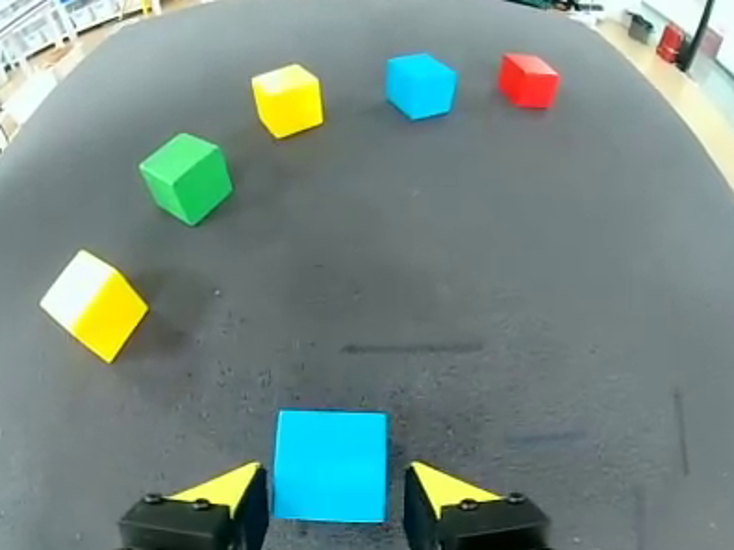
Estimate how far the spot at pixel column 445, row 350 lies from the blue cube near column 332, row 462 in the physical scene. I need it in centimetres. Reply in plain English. The distance of the blue cube near column 332, row 462 from the spot at pixel column 445, row 350 is about 6.7 cm.
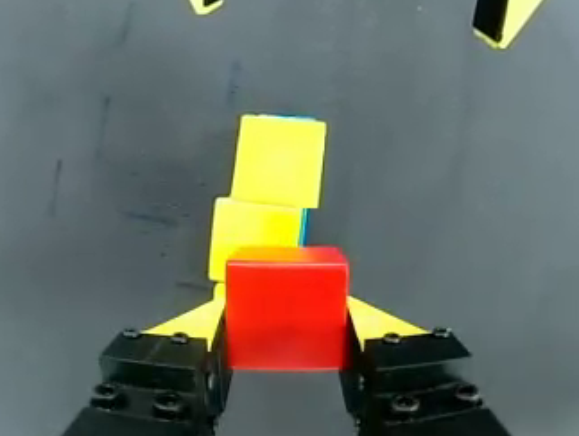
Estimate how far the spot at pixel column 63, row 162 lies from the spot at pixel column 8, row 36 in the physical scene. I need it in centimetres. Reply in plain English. The distance of the spot at pixel column 8, row 36 from the spot at pixel column 63, row 162 is about 13.1 cm.
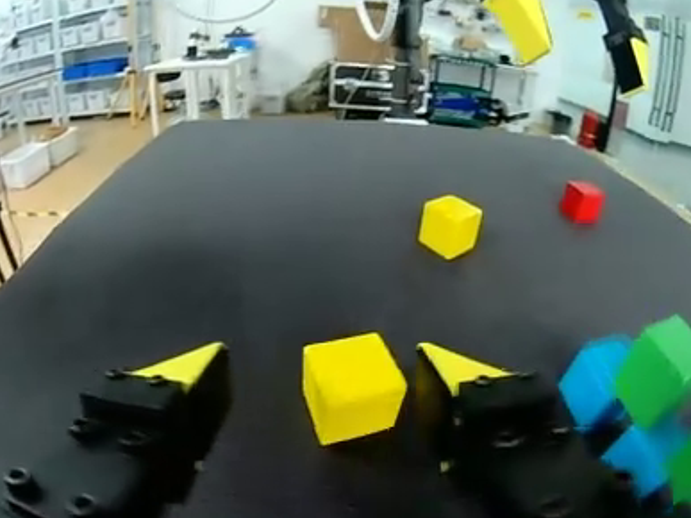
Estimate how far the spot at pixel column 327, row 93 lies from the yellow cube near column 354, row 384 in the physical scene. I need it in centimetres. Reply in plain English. The distance of the yellow cube near column 354, row 384 from the spot at pixel column 327, row 93 is about 400.5 cm.
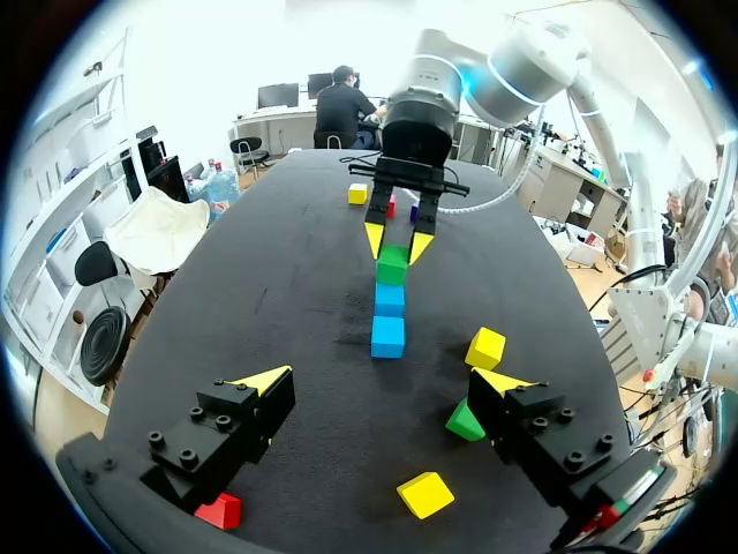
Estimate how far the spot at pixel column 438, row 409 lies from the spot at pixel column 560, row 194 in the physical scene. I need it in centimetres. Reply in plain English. The distance of the spot at pixel column 560, row 194 from the spot at pixel column 438, row 409 is about 214.7 cm.
